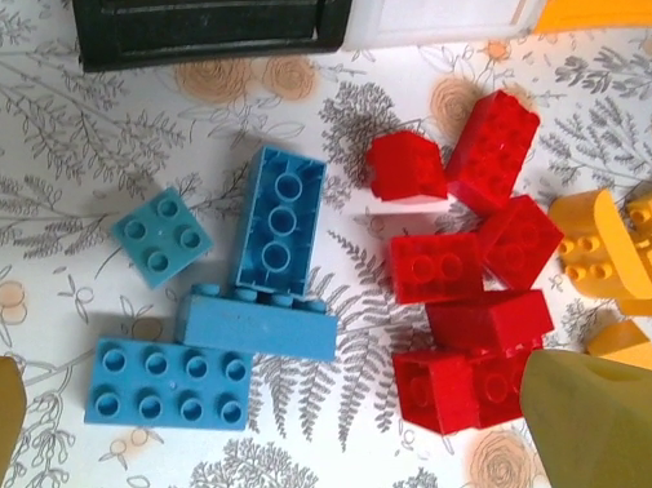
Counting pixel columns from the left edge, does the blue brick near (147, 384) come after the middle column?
no

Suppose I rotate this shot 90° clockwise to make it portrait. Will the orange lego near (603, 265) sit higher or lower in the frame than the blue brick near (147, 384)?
lower

